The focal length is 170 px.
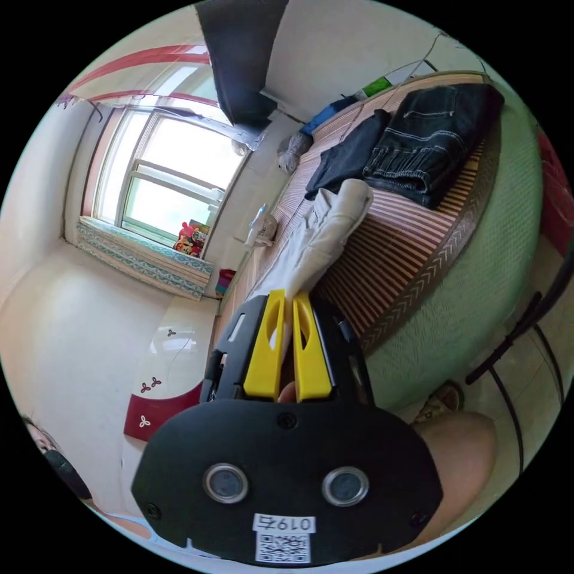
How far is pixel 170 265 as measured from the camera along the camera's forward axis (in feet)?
6.387

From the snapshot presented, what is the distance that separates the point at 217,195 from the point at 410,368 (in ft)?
7.787

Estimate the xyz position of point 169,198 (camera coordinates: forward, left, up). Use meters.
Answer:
(1.827, 1.739, 1.337)

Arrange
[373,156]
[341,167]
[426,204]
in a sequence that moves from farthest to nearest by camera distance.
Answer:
[341,167], [373,156], [426,204]

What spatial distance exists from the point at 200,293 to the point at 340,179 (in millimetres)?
2381

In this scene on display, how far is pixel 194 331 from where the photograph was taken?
1.864m

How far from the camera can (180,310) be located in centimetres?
204.4

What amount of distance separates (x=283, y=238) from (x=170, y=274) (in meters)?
1.999

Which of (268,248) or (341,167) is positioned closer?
(341,167)

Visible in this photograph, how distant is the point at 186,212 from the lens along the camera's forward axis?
6.502 feet

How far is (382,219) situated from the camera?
0.304 metres

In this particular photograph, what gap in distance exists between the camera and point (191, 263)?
2038 mm

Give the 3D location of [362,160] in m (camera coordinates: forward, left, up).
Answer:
(0.350, -0.197, 0.357)

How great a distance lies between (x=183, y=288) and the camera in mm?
2157

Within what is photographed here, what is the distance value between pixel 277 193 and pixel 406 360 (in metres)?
2.053

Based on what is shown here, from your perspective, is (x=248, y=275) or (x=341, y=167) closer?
(x=341, y=167)

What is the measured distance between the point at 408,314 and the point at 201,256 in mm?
2390

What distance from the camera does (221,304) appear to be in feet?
7.862

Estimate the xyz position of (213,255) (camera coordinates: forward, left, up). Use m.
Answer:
(2.146, 1.054, 0.499)

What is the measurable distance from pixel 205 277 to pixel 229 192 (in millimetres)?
1163

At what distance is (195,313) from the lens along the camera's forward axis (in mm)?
2117

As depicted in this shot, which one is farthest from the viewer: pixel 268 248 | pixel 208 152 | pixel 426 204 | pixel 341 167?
pixel 208 152
